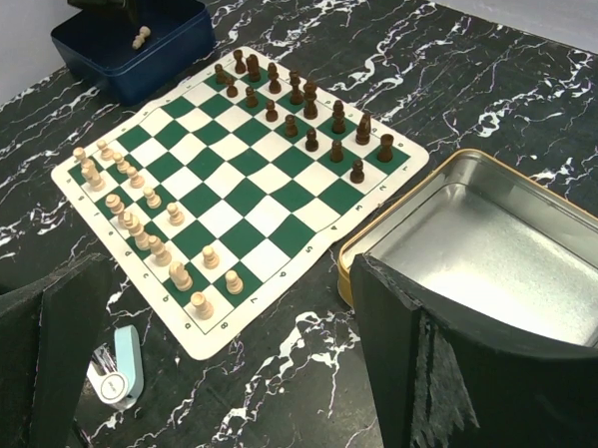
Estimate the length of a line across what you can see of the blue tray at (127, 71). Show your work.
Real span ~ 21.0 cm
Edge pixels: (78, 76), (200, 2)
Span in the image = sqrt((200 - 78)**2 + (76 - 2)**2) = 143 px
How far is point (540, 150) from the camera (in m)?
0.463
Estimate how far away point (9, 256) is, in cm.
49.1
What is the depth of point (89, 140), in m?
0.581
